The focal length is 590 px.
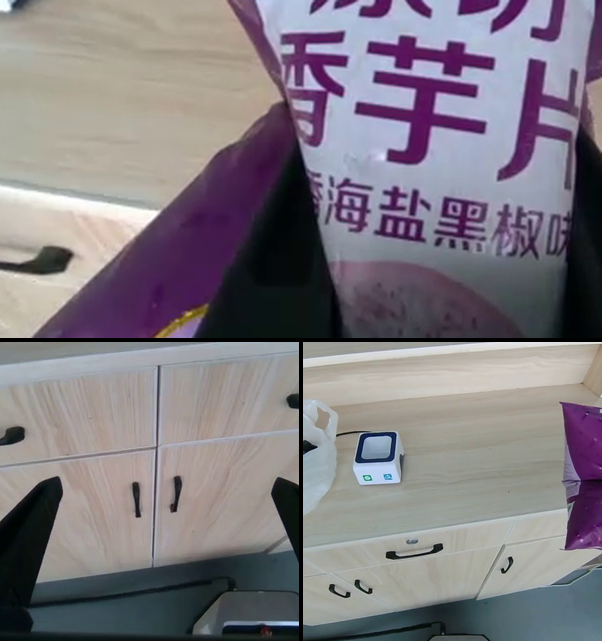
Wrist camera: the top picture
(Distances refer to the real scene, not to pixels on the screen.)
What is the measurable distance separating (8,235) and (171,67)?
0.548 ft

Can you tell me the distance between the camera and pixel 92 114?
369mm

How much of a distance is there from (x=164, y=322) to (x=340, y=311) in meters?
0.045

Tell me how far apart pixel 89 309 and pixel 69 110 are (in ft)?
0.900

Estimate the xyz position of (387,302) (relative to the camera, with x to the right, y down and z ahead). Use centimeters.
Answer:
(1.2, 1.8, 7.8)

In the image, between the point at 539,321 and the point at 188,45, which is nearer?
the point at 539,321

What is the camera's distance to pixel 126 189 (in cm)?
33.4

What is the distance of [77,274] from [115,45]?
0.169 m

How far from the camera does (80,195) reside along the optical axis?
0.341 meters

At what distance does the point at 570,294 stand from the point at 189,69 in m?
0.325

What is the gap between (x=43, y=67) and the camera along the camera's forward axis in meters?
0.399

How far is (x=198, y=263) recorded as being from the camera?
0.115m

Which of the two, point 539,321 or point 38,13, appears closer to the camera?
point 539,321

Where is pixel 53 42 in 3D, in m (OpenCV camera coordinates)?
(-0.159, -0.084, 0.412)

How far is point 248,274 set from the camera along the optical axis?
84 millimetres

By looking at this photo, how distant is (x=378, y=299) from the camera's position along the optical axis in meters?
0.078

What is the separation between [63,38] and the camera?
41.3cm

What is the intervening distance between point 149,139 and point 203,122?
3.1cm

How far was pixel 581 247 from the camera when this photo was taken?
7.9cm

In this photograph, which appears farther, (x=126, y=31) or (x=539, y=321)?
(x=126, y=31)

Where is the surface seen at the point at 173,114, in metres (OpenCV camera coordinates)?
(-0.072, -0.032, 0.358)
